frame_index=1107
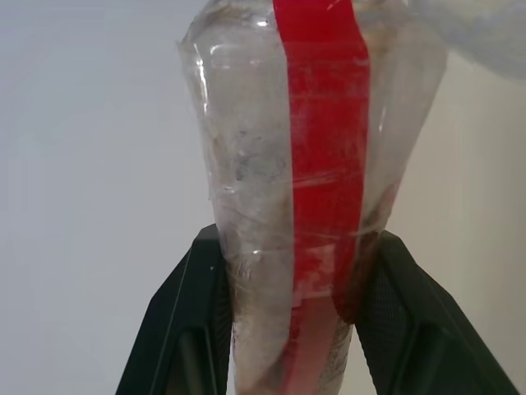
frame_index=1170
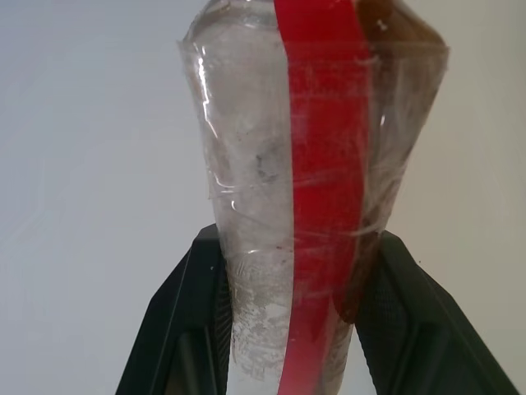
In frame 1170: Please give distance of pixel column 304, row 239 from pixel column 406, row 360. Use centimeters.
About 3.2 centimetres.
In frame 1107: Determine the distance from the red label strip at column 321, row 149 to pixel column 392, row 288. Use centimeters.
About 3.1 centimetres.
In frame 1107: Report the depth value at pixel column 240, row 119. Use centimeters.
About 6.1 centimetres.
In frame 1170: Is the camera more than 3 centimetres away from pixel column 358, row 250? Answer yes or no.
Yes.
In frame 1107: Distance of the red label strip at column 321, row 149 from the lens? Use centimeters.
About 5.9 centimetres.
